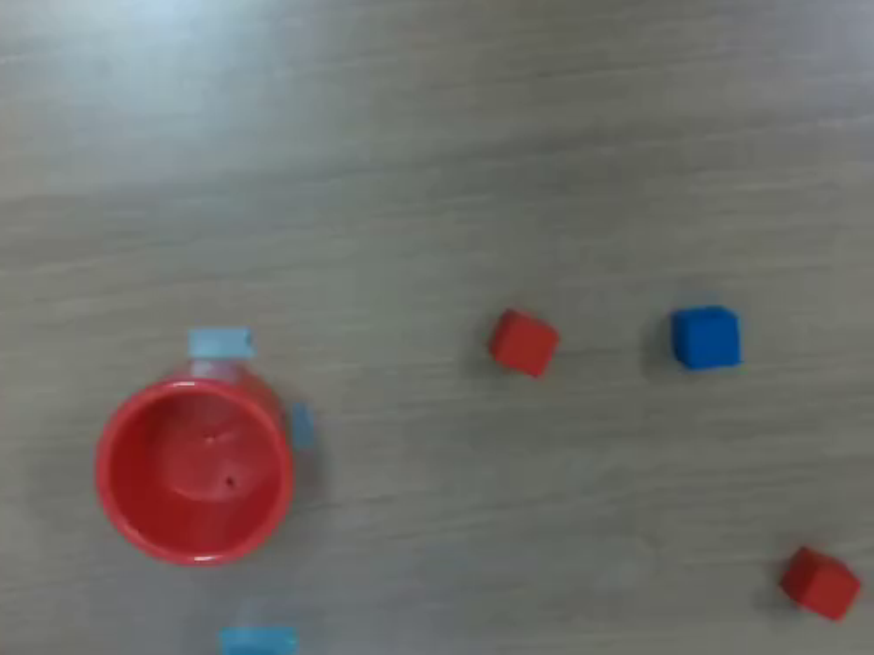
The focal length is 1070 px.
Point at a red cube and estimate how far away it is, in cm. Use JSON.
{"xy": [521, 345], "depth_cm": 54.0}
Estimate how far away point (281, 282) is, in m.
0.563
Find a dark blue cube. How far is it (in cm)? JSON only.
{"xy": [704, 333], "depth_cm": 53.6}
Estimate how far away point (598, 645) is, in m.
0.605
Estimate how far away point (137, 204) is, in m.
0.556
